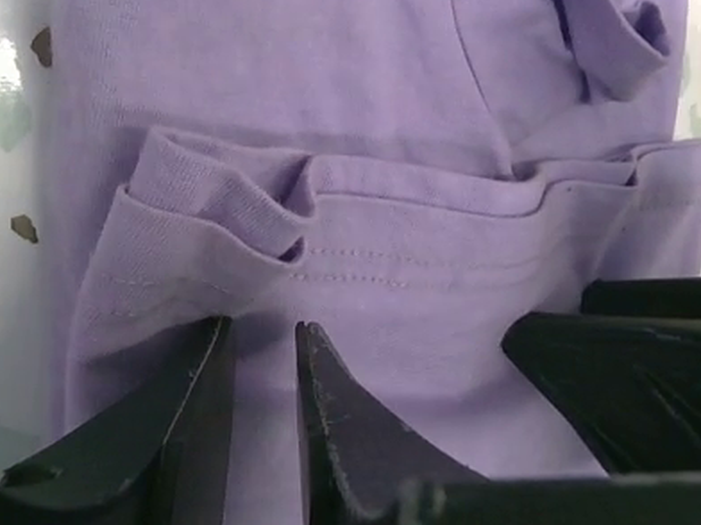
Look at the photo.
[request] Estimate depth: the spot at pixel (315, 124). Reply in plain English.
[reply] Measured from the camera, the spot at pixel (315, 124) is 15.4 cm away.
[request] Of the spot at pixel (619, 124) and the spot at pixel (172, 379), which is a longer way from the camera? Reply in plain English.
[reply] Of the two, the spot at pixel (619, 124) and the spot at pixel (172, 379), the farther is the spot at pixel (619, 124).
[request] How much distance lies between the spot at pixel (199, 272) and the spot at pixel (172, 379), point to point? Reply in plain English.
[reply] From the spot at pixel (199, 272) to the spot at pixel (172, 379) it is 3.3 cm.
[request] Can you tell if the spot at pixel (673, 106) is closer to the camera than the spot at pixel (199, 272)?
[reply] no
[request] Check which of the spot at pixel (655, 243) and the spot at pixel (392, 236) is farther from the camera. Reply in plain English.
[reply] From the camera's viewpoint, the farther of the spot at pixel (655, 243) and the spot at pixel (392, 236) is the spot at pixel (655, 243).
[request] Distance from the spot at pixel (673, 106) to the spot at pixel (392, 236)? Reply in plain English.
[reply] Going straight from the spot at pixel (392, 236) to the spot at pixel (673, 106) covers 13.8 cm.
